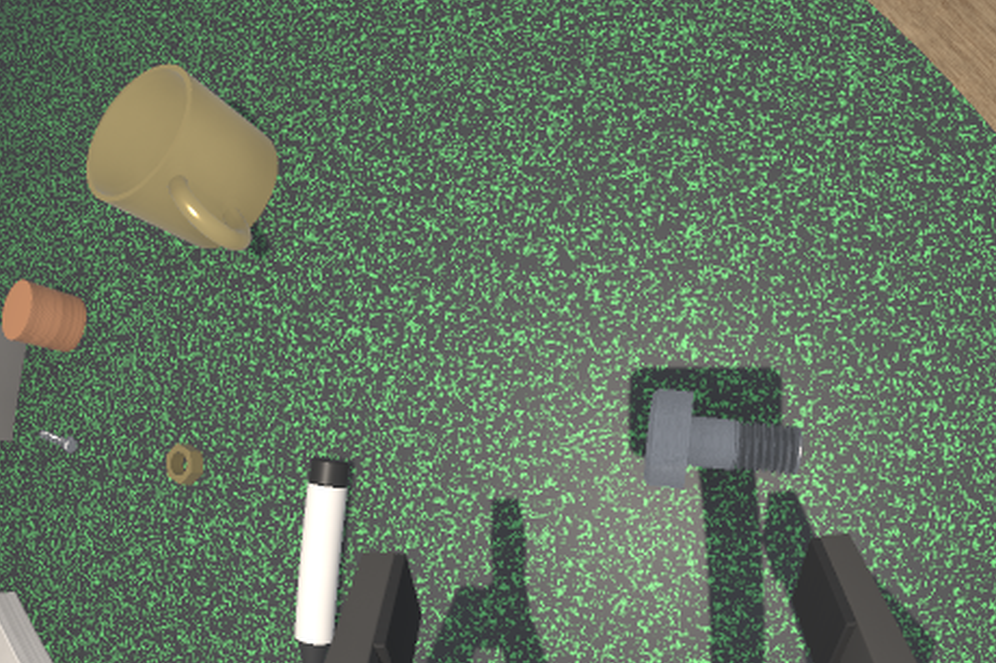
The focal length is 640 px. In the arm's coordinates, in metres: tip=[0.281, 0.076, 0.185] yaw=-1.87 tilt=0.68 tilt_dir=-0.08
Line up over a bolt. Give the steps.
Bolt: at (711, 443)
Spot straight below the gripper: (642, 530)
Gap right in the picture ≈ 0.028 m
Gap up in the picture ≈ 0.034 m
Picture right, in the arm's axes = (cos(yaw), sin(yaw)) = (cos(-1.87), sin(-1.87)) = (-0.295, -0.956)
Picture up, in the arm's axes = (-sin(yaw), cos(yaw)) = (0.956, -0.295)
Move = gap right × picture right + gap up × picture up = 0.028 × (-0.295, -0.956) + 0.034 × (0.956, -0.295) = (0.024, -0.037) m
Goal = tip + move = (0.281, 0.076) + (0.024, -0.037) = (0.305, 0.039) m
Length of the move = √(0.024² + (-0.037)²) = 0.044 m
Lined up before moving (within 0.02 m)? 0.044 ≥ 0.02, so no
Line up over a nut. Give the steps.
Nut: at (191, 463)
Spot straight below the gripper: (642, 530)
Gap right in the picture ≈ -0.230 m
Gap up in the picture ≈ 0.032 m
Picture right, in the arm's axes = (cos(yaw), sin(yaw)) = (cos(-1.87), sin(-1.87)) = (-0.295, -0.956)
Picture up, in the arm's axes = (-sin(yaw), cos(yaw)) = (0.956, -0.295)
Move = gap right × picture right + gap up × picture up = -0.230 × (-0.295, -0.956) + 0.032 × (0.956, -0.295) = (0.098, 0.210) m
Goal = tip + move = (0.281, 0.076) + (0.098, 0.210) = (0.379, 0.286) m
Length of the move = √(0.098² + 0.210²) = 0.232 m
Lined up before moving (within 0.02 m)? 0.232 ≥ 0.02, so no
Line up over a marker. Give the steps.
Marker: at (320, 562)
Spot straight below the gripper: (642, 530)
Gap right in the picture ≈ -0.143 m
Gap up in the picture ≈ -0.014 m
Picture right, in the arm's axes = (cos(yaw), sin(yaw)) = (cos(-1.87), sin(-1.87)) = (-0.295, -0.956)
Picture up, in the arm's axes = (-sin(yaw), cos(yaw)) = (0.956, -0.295)
Move = gap right × picture right + gap up × picture up = -0.143 × (-0.295, -0.956) + (-0.014) × (0.956, -0.295) = (0.029, 0.141) m
Goal = tip + move = (0.281, 0.076) + (0.029, 0.141) = (0.310, 0.217) m
Length of the move = √(0.029² + 0.141²) = 0.144 m
Lined up before moving (within 0.02 m)? 0.144 ≥ 0.02, so no
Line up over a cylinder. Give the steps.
Cylinder: at (44, 316)
Spot straight below the gripper: (642, 530)
Gap right in the picture ≈ -0.349 m
Gap up in the picture ≈ 0.120 m
Picture right, in the arm's axes = (cos(yaw), sin(yaw)) = (cos(-1.87), sin(-1.87)) = (-0.295, -0.956)
Picture up, in the arm's axes = (-sin(yaw), cos(yaw)) = (0.956, -0.295)
Move = gap right × picture right + gap up × picture up = -0.349 × (-0.295, -0.956) + 0.120 × (0.956, -0.295) = (0.218, 0.298) m
Goal = tip + move = (0.281, 0.076) + (0.218, 0.298) = (0.499, 0.374) m
Length of the move = √(0.218² + 0.298²) = 0.369 m
Lined up before moving (within 0.02 m)? 0.369 ≥ 0.02, so no
